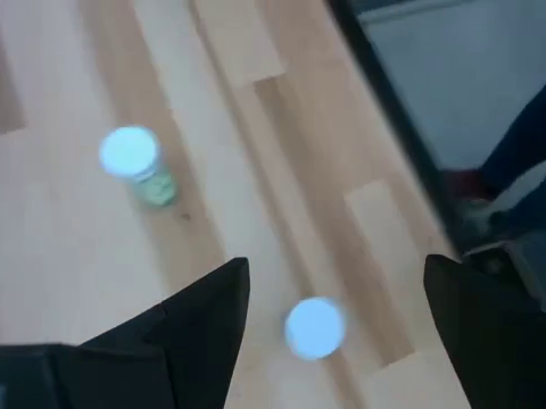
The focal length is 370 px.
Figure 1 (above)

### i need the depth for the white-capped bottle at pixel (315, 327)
Approximately 16.4 centimetres.

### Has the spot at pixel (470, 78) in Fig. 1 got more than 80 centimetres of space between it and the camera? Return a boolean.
True

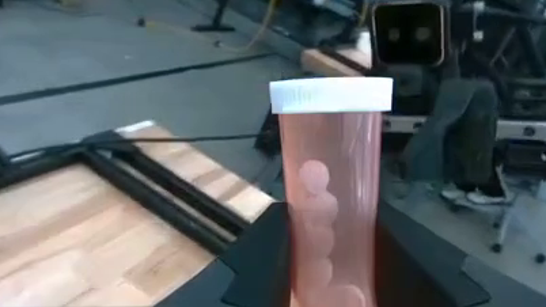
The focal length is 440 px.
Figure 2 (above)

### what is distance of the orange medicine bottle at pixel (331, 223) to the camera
Approximately 9.3 centimetres.

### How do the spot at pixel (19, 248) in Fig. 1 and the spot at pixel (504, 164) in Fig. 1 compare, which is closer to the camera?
The spot at pixel (19, 248) in Fig. 1.

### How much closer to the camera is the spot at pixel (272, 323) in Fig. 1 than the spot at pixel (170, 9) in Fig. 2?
462.8 centimetres.

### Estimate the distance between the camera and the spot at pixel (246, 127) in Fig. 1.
Approximately 26.1 centimetres.

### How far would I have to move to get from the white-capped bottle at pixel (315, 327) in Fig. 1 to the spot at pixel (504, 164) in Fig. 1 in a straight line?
Approximately 102.8 centimetres.

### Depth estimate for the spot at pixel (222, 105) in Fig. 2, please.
Approximately 318.3 centimetres.

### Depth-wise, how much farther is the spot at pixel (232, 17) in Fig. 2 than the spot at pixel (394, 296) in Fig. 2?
Approximately 463.5 centimetres.

